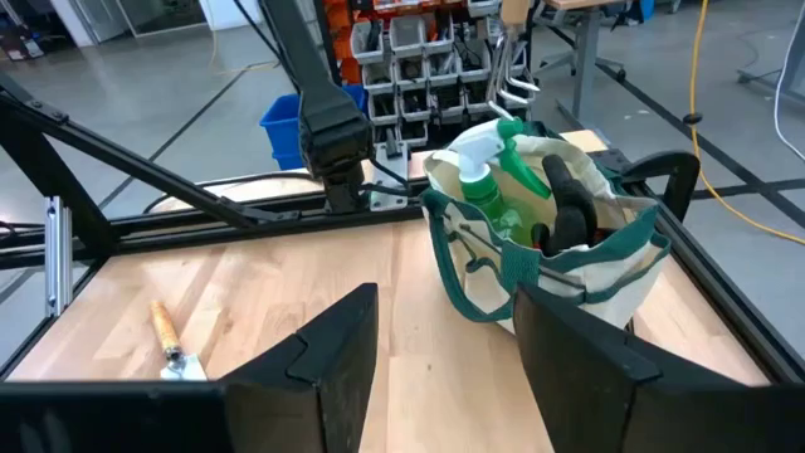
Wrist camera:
Operator: Is the green spray bottle at (484, 189) leftward or rightward of the gripper?
Robot: I'd say right.
Operator: How far forward along the tool axis does the green spray bottle at (484, 189) sit relative to the gripper's fingertips? Round it.
Robot: Approximately 10 in.
